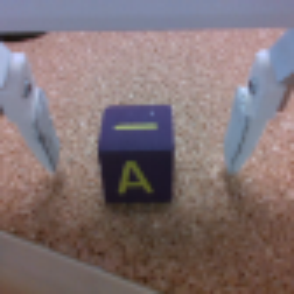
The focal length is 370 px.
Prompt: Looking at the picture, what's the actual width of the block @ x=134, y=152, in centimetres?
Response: About 3.1cm across.

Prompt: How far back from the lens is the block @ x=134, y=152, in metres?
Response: About 0.156m from the camera.

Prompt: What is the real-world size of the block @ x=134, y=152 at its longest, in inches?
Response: Roughly 1.8in.

